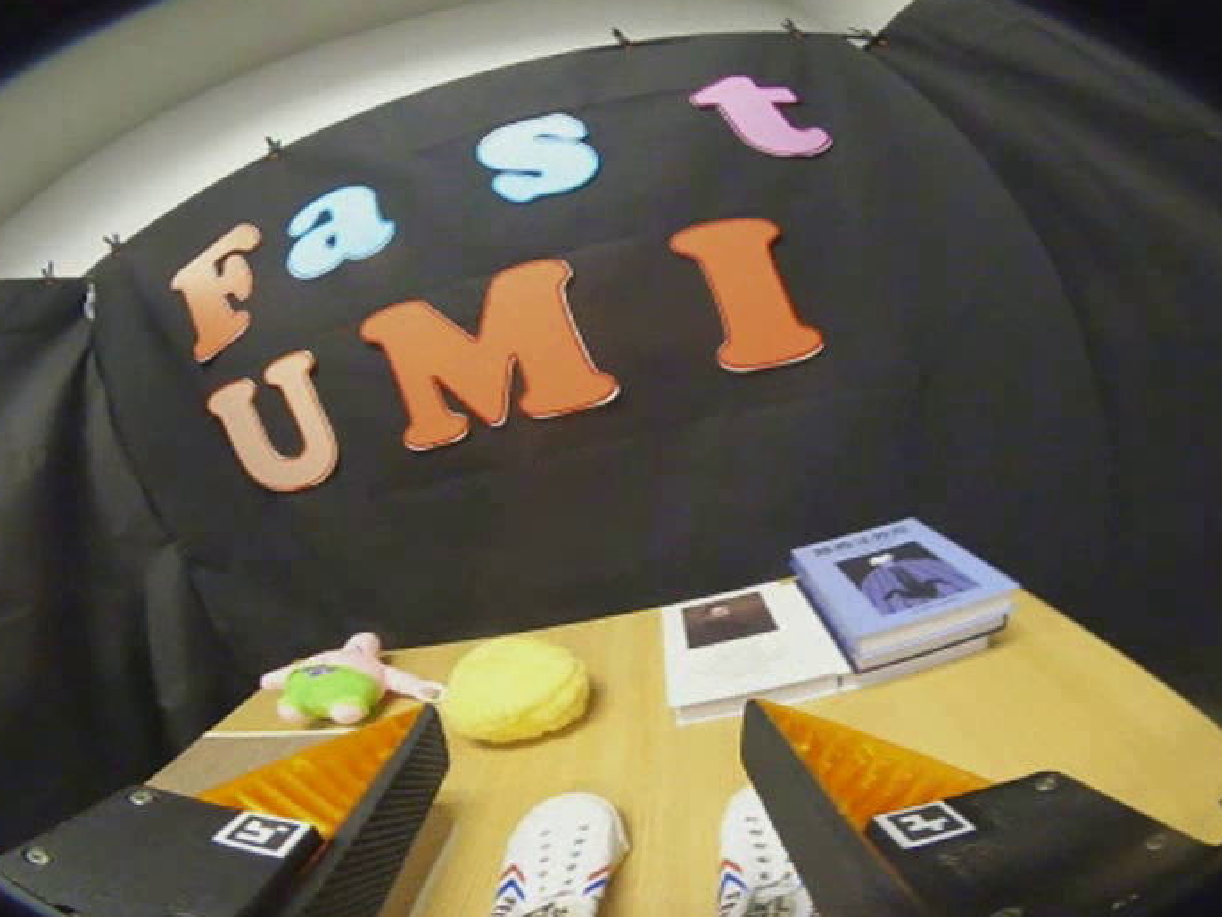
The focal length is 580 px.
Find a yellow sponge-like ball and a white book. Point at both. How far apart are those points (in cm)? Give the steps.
Yellow sponge-like ball: at (516, 678), depth ≈ 54.9 cm
White book: at (746, 637), depth ≈ 62.9 cm
Offset across the image ≈ 25.0 cm
Depth offset = 62.9 - 54.9 = 8.0 cm
Total distance = √(offset across the image² + depth offset²) = √(25.0² + 8.0²) = 26.2 cm
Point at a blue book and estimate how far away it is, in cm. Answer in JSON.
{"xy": [905, 589], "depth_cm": 50.0}
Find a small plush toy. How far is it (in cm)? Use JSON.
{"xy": [334, 682], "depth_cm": 65.9}
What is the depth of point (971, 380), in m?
0.79
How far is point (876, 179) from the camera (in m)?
0.72
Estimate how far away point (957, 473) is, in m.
0.83
